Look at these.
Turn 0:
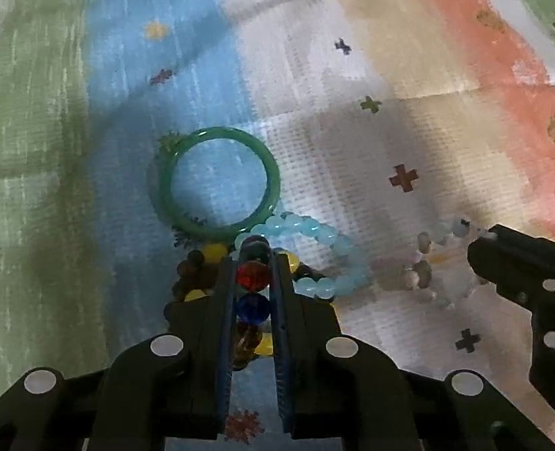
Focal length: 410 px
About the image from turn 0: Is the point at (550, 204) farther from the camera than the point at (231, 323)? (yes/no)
Yes.
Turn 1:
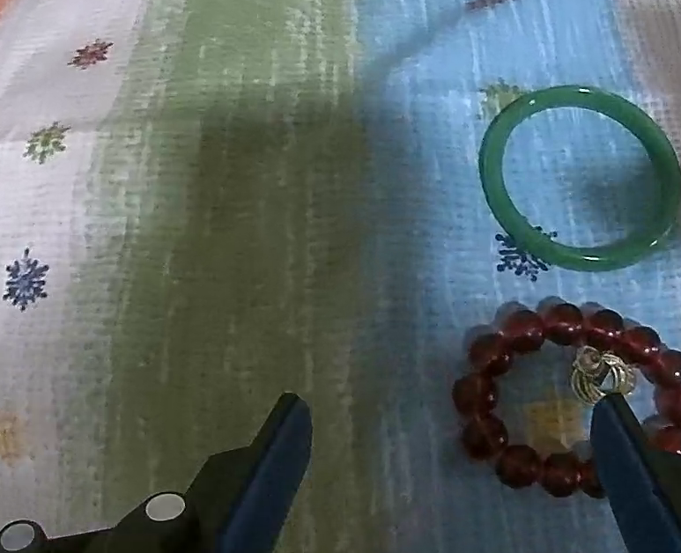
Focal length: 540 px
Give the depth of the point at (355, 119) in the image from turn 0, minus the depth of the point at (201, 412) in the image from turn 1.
11.2 cm.
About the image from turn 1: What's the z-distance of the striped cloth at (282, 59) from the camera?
~21.0 cm.
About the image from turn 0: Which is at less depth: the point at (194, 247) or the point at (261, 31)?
The point at (194, 247).
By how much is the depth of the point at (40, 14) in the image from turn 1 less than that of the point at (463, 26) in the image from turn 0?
8.6 cm.
